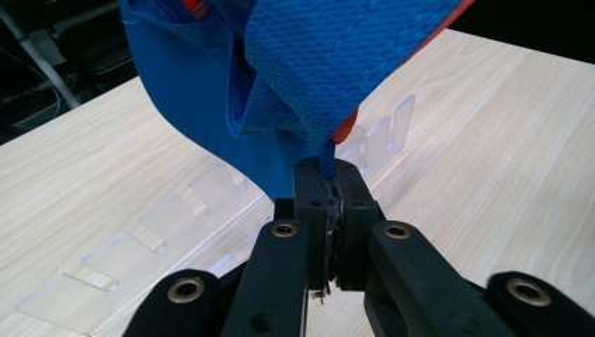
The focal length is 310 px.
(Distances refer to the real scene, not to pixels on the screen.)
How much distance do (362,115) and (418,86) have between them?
0.288ft

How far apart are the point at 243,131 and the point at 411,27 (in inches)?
2.91

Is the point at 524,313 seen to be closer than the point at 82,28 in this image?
Yes

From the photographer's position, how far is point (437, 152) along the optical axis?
0.979ft

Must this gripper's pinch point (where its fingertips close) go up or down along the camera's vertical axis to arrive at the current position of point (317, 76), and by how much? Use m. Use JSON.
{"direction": "up", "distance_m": 0.031}

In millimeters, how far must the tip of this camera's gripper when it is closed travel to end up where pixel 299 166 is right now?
12

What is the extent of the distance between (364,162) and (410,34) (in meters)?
0.170

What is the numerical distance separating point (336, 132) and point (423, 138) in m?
0.250

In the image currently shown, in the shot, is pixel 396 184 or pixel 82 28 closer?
pixel 396 184

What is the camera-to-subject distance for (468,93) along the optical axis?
1.154 ft

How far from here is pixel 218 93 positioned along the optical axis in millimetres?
159

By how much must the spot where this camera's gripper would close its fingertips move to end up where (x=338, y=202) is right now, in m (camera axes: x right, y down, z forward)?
(0.002, 0.002, -0.025)

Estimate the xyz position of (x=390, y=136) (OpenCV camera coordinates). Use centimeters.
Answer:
(7.9, -2.7, 26.0)

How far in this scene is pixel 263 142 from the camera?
0.166 meters

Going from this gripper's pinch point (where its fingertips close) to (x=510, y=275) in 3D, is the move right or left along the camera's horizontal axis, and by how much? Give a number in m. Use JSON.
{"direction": "right", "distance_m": 0.032}

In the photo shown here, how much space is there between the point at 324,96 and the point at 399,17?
0.101 feet

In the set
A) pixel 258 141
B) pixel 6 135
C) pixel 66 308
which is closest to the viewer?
pixel 258 141

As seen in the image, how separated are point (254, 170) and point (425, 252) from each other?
127 millimetres

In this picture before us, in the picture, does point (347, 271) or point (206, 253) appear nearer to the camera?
point (347, 271)

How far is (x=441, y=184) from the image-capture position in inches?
10.77

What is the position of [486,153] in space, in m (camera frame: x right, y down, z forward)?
(0.181, -0.014, 0.291)

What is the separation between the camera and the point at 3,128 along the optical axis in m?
1.558

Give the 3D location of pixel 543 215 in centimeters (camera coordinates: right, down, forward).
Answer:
(19.8, 3.8, 24.3)

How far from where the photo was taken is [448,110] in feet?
1.104

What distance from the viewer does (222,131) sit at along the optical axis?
0.569ft

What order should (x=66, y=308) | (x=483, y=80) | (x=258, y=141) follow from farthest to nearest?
(x=483, y=80), (x=66, y=308), (x=258, y=141)

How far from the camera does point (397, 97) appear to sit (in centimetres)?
35.9
